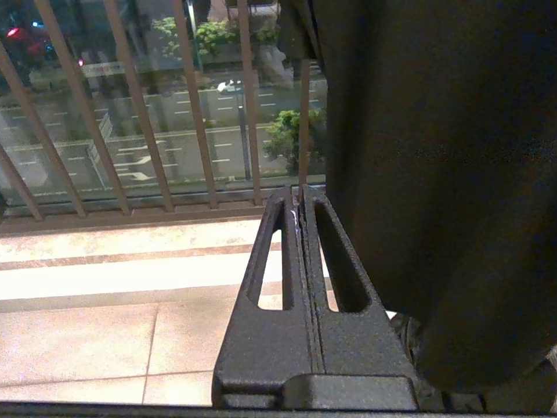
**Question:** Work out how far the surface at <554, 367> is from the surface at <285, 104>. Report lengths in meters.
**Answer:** roughly 0.776 metres

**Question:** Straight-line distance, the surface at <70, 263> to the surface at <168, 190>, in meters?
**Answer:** Looks like 0.342 metres.

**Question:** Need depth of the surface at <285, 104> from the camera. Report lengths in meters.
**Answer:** 0.915 metres, roughly.

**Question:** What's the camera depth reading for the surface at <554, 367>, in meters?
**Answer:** It's roughly 0.749 metres from the lens.

